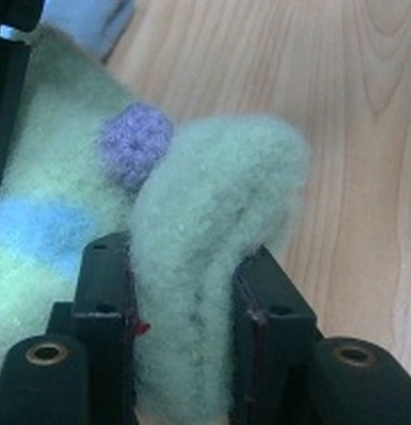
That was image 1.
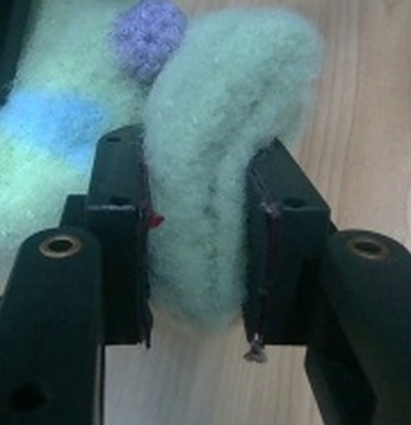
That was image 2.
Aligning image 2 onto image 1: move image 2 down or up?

Down

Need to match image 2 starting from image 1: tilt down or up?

Down

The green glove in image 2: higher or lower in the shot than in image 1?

Higher

